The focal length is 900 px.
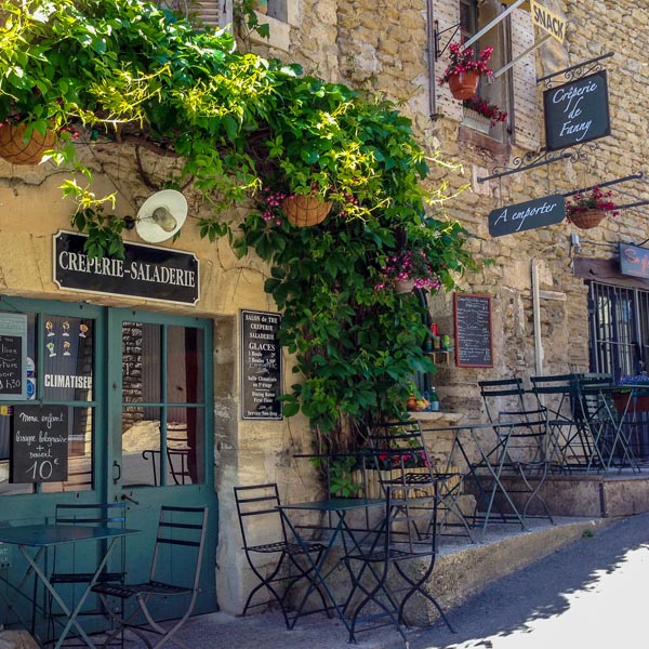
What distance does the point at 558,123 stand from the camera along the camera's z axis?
8758 millimetres

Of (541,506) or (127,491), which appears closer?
(127,491)

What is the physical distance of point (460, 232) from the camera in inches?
265

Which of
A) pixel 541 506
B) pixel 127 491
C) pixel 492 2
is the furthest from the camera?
pixel 492 2

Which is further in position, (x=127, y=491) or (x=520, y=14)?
(x=520, y=14)

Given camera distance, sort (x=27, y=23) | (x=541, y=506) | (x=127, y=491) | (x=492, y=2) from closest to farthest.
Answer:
(x=27, y=23) < (x=127, y=491) < (x=541, y=506) < (x=492, y=2)

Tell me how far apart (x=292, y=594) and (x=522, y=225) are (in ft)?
12.2

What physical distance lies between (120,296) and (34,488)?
1139mm

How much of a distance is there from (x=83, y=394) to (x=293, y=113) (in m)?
1.97

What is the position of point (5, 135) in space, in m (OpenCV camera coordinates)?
(-1.45, -0.86, 4.10)

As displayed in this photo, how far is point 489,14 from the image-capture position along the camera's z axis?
8781mm

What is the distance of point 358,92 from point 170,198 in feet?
6.24

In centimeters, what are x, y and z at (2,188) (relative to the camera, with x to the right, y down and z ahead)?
(-165, -70, 462)

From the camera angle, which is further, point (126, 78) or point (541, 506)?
point (541, 506)

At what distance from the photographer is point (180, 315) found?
5613 mm

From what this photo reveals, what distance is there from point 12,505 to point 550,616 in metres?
2.92

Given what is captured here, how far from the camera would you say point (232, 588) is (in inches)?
217

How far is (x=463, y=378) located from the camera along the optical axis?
7.73 meters

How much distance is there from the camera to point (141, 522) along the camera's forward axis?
5.24 metres

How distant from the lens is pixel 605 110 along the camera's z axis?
8.18 m

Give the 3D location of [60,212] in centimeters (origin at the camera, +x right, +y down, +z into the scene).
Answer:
(-142, -60, 484)

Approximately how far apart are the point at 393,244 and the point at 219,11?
186cm

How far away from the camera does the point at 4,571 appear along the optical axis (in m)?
4.61
